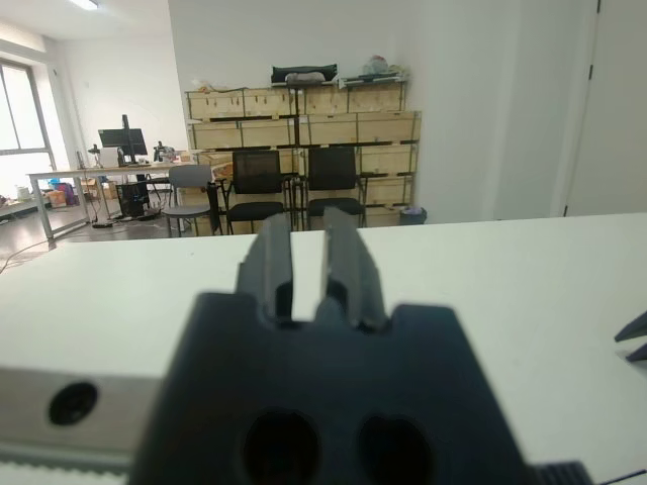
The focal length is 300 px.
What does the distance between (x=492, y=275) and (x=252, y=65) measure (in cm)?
297.5

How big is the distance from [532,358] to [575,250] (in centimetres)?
35.7

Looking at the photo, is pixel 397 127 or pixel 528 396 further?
pixel 397 127

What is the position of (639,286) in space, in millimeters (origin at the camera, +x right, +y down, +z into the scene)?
(434, 55, 373)

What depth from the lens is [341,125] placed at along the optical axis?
105.11 inches

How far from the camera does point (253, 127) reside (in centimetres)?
268.3

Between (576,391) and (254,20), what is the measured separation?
3291 mm

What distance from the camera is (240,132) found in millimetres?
2691

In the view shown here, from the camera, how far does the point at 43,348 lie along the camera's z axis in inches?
12.07

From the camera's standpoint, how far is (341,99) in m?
2.698

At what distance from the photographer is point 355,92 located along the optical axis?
269.6cm

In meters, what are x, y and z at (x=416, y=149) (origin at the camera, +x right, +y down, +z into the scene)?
(1.006, -0.868, 2.723)

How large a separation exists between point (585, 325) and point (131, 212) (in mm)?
3805

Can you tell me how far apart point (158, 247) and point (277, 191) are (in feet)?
6.208

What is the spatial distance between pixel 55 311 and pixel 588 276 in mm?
714

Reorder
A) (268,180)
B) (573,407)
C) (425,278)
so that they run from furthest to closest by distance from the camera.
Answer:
1. (268,180)
2. (425,278)
3. (573,407)

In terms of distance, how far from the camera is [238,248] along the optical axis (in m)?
0.574

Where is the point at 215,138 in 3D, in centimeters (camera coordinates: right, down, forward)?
(-81.3, -95.1, 269.5)

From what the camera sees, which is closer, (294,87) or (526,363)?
(526,363)

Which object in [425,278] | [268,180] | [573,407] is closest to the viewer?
[573,407]

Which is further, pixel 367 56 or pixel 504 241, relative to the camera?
pixel 367 56

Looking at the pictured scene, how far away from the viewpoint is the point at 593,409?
211 mm

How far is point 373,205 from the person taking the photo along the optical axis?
2798 millimetres
